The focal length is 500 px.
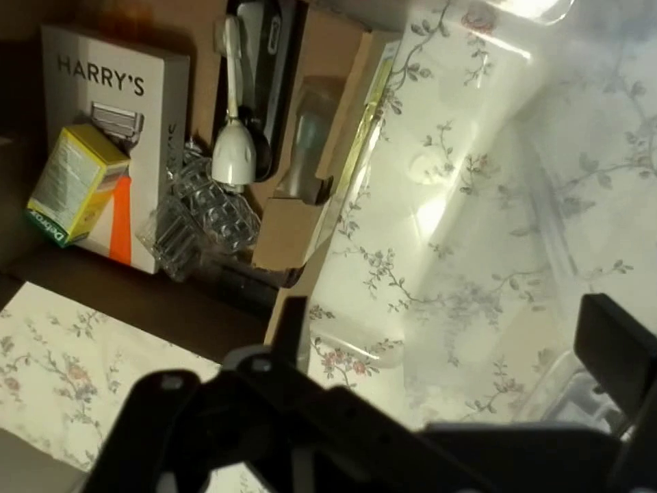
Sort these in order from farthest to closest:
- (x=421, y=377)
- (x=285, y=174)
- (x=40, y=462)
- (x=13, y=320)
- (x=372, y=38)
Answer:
(x=40, y=462) > (x=13, y=320) > (x=421, y=377) > (x=285, y=174) > (x=372, y=38)

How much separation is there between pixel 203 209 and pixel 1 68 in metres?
0.193

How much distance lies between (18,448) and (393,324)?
0.525 metres

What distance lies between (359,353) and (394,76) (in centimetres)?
26.0

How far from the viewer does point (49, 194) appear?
43.2 cm

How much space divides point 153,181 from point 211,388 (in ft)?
1.139

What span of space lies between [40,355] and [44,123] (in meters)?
0.287

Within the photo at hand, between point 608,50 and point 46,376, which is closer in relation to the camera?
point 608,50

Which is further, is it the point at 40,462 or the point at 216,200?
the point at 40,462

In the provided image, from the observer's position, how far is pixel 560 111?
0.359 meters

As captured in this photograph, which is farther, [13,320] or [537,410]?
[13,320]

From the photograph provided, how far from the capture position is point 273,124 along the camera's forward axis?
410 millimetres

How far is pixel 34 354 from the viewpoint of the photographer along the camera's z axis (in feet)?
1.936

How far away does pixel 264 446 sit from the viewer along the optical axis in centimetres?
11.7

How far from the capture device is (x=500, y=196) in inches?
15.59

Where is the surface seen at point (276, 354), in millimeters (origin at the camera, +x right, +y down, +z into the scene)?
(-12, 26, 120)

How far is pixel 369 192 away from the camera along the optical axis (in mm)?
428

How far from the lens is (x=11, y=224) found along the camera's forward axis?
44.3cm

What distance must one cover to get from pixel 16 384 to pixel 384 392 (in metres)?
0.445

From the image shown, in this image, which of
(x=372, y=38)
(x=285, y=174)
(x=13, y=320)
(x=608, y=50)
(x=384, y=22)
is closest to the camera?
(x=372, y=38)

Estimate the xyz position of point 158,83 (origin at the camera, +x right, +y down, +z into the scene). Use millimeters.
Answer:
(-130, -125, 393)

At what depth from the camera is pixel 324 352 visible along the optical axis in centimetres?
50.3

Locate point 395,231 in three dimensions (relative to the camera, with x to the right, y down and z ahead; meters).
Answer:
(0.058, -0.013, 0.435)
